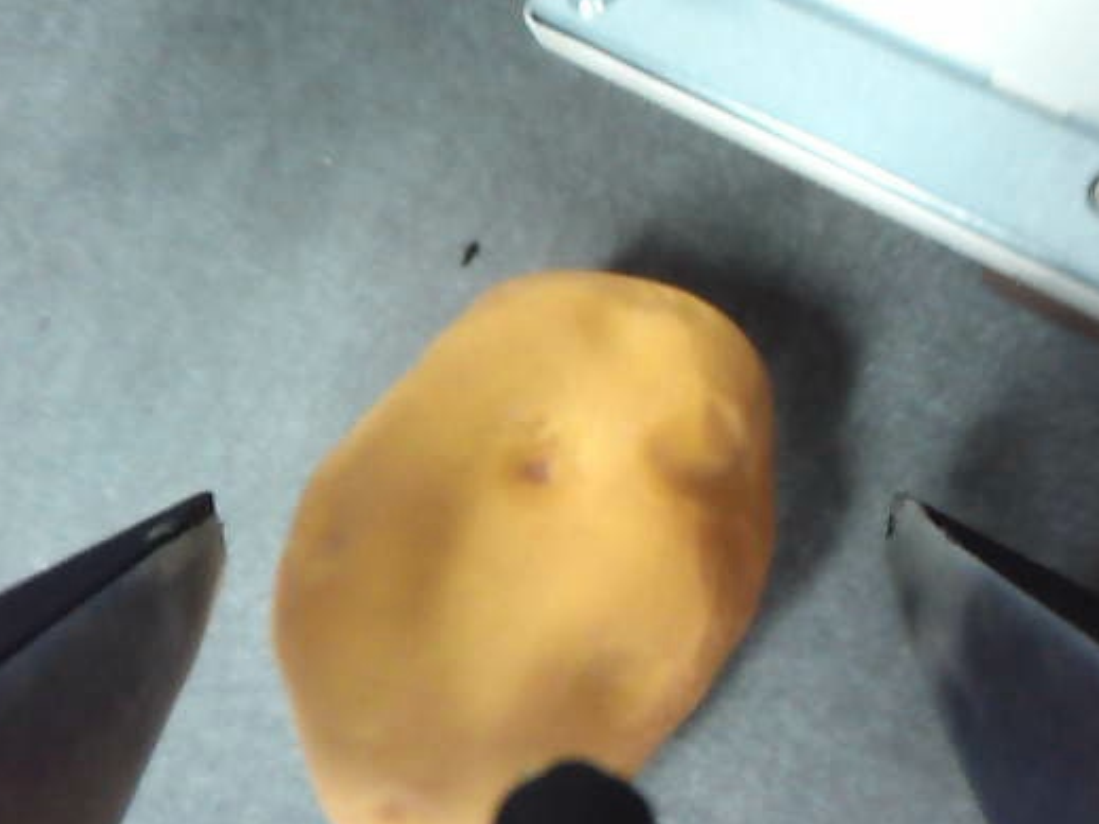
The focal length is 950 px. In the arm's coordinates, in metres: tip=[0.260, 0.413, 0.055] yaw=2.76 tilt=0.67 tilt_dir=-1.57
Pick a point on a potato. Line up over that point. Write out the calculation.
Potato: pixel (526, 564)
Where the gripper would land: (558, 518)
Offset right in the picture: about 0.002 m
Offset up in the picture: about -0.006 m
Picture right, in the arm's axes = (cos(yaw), sin(yaw)) = (cos(2.76), sin(2.76)) = (-0.928, 0.372)
Picture up, in the arm's axes = (-sin(yaw), cos(yaw)) = (-0.372, -0.928)
Move = offset right * picture right + offset up * picture up = 0.002 * (-0.928, 0.372) + (-0.006) * (-0.372, -0.928) = (0.000, 0.006) m
Goal = tip + move = (0.260, 0.413) + (0.000, 0.006) = (0.260, 0.419) m
Length of the move = sqrt(0.000^2 + 0.006^2) = 0.006 m
Lined up already (within 0.02 m)? 0.006 < 0.02, so yes
